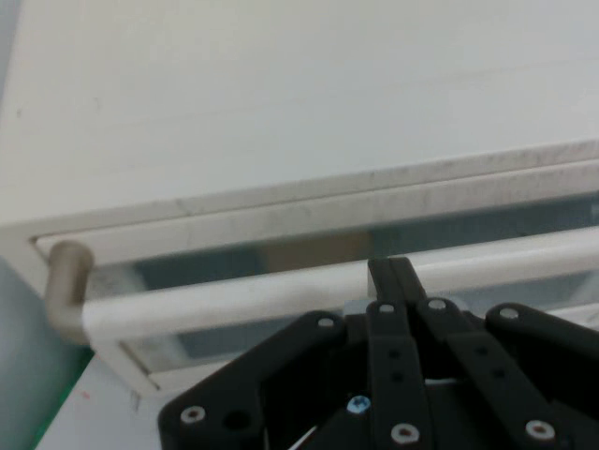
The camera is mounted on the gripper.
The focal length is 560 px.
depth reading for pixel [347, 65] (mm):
313
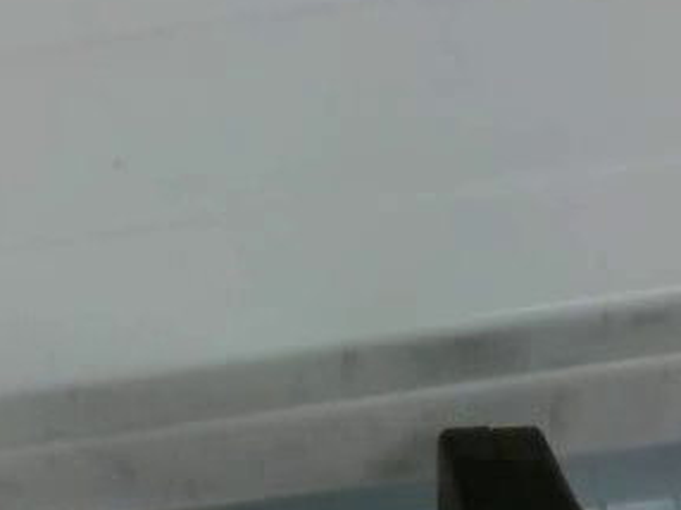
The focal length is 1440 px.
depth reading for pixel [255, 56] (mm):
196
